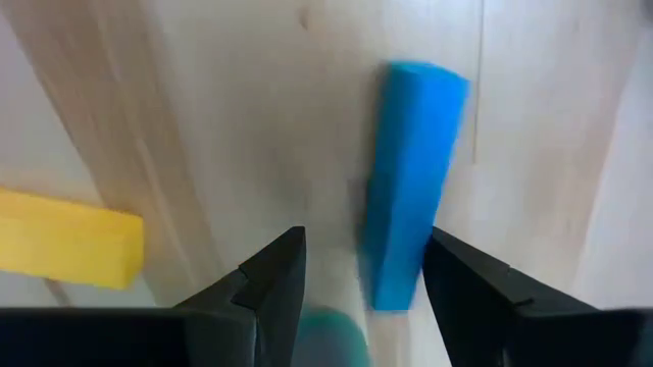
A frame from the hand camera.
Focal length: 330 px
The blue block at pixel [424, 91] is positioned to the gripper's right.
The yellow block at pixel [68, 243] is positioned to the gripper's left.
